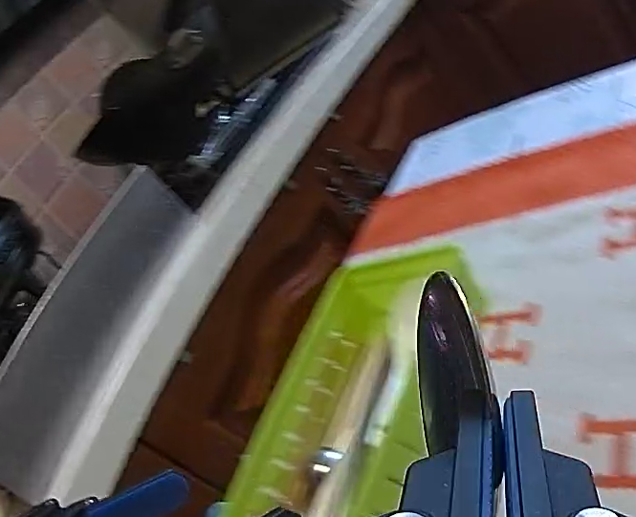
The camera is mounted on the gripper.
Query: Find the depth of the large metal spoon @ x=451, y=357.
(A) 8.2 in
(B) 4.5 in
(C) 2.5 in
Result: (B)
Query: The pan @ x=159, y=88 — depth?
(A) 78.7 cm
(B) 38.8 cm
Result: (A)
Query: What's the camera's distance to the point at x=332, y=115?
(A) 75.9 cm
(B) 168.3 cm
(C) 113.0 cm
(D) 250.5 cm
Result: (A)
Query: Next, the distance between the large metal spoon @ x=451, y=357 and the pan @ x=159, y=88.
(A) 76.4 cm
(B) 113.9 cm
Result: (A)
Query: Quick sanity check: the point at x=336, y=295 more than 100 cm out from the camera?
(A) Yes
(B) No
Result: (B)
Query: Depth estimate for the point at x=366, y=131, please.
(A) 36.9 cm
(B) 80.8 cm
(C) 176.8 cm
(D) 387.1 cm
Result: (B)
